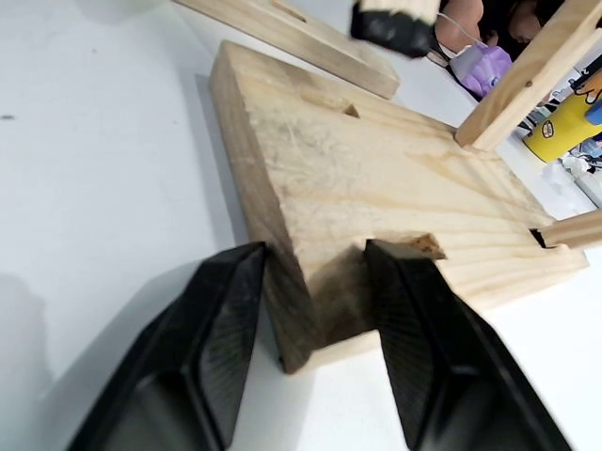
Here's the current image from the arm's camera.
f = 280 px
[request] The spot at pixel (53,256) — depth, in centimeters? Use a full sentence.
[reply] The spot at pixel (53,256) has a depth from the camera of 8.2 centimeters.
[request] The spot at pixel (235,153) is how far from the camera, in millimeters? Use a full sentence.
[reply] The estimated depth of the spot at pixel (235,153) from the camera is 128 millimeters.
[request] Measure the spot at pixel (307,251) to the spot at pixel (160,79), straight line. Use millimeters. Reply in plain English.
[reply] Straight-line distance, the spot at pixel (307,251) to the spot at pixel (160,79): 123 millimeters.
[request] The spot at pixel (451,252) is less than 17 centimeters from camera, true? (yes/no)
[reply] Yes.
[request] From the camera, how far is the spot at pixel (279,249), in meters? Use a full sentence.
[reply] The z-distance from the camera to the spot at pixel (279,249) is 0.096 meters.
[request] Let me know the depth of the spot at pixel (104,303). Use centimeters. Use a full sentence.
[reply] The camera is separated from the spot at pixel (104,303) by 8.2 centimeters.
